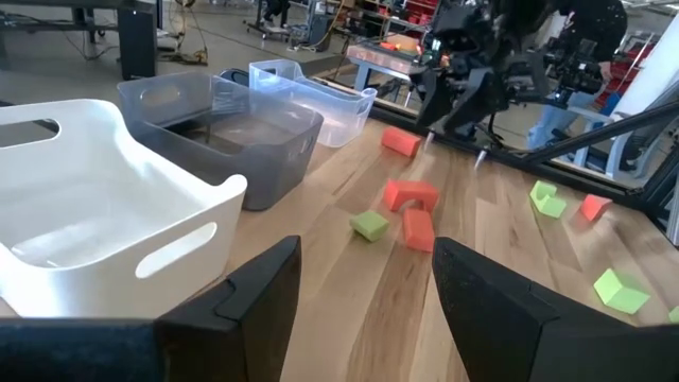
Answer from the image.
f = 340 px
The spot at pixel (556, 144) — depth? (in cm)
About 66.5 cm.
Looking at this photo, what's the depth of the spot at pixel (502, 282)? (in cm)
About 7.5 cm.
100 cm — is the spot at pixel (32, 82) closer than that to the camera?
No.
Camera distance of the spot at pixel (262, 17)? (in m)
About 4.364 m.
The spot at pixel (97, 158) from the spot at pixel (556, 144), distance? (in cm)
About 73.9 cm.
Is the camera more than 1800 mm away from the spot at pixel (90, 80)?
Yes.
